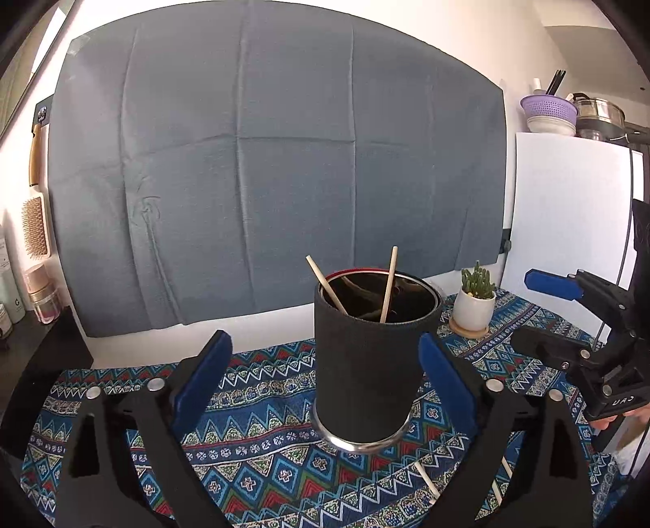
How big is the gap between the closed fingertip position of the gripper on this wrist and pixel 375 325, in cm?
4.1

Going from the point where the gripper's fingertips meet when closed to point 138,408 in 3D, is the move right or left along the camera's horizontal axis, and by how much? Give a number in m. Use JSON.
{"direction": "left", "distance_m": 0.058}

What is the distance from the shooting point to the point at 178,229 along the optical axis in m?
0.346

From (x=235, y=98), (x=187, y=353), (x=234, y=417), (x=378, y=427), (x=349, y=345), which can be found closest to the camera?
(x=349, y=345)

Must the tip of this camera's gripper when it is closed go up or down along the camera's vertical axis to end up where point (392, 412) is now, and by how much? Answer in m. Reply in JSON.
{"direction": "down", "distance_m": 0.098}

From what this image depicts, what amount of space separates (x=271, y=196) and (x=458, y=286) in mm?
581

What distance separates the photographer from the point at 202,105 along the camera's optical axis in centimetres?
29.7

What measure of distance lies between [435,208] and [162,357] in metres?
0.667

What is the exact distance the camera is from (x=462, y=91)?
1.529 ft

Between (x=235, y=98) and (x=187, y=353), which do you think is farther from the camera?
(x=187, y=353)

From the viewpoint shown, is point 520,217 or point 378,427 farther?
point 520,217

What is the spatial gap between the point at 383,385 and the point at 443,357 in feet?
0.343

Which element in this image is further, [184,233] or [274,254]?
[274,254]

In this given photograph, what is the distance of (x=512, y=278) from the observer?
2.381ft

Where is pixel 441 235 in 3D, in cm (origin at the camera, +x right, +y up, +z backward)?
(29.0, 7.1, -57.0)

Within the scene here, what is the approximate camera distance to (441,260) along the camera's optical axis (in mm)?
602

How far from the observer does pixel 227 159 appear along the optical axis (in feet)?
1.121

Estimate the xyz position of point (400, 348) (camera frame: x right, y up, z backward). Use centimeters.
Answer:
(5.3, -5.7, -16.0)

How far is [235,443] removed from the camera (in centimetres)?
20.4

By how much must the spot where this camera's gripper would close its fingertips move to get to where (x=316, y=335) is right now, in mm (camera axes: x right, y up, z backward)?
(-6, -23, -67)

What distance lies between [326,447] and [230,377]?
0.525 ft

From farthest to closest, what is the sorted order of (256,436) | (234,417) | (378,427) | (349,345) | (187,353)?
1. (187,353)
2. (234,417)
3. (256,436)
4. (378,427)
5. (349,345)

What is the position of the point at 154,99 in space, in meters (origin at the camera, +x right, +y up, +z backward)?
(-0.265, 0.257, -0.259)

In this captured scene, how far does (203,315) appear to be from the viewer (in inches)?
16.10

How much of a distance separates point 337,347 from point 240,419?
0.170 metres

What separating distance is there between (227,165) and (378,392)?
14.14 inches

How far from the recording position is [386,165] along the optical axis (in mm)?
450
